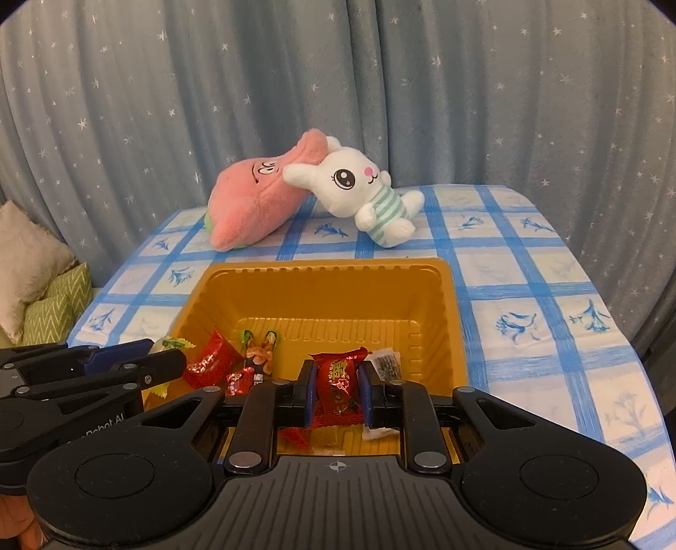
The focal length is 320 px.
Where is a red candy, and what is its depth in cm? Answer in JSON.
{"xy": [338, 385], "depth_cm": 13.2}
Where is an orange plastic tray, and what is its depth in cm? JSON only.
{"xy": [320, 281], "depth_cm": 33.1}
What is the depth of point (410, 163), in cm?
60.6
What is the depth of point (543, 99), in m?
0.474
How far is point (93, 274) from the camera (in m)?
0.905
